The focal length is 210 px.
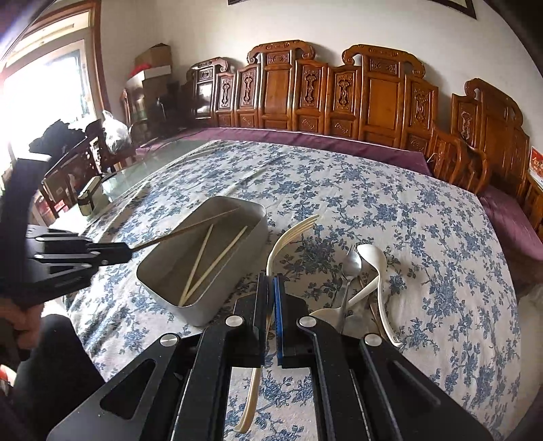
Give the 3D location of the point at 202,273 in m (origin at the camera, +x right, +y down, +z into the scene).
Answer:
(-0.104, 0.068, 0.306)

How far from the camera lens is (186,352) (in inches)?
2.64

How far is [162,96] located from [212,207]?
1.767m

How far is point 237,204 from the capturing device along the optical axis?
0.365 m

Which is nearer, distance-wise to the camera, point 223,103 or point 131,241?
point 131,241

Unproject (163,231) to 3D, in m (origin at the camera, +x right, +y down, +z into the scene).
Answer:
(-0.221, 0.005, 0.393)

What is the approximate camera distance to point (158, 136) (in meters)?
1.524

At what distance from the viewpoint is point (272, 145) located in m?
0.721

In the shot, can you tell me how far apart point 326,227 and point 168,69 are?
84.96 inches

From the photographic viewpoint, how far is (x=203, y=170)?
59.9cm

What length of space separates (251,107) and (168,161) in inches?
36.74

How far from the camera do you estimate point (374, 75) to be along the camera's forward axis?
0.872m

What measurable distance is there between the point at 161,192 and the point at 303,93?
1.121 metres

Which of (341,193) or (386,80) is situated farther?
(386,80)

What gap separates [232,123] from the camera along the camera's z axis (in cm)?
148.5

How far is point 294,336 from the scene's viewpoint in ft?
0.242

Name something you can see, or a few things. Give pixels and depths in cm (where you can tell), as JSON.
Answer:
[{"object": "tray", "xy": [238, 261], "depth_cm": 27.4}, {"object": "blue-flowered tablecloth", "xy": [407, 210], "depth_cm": 39.0}, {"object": "cream plastic fork", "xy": [288, 234], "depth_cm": 17.4}, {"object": "small jar", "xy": [89, 195]}]

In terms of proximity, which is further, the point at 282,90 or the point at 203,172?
the point at 282,90
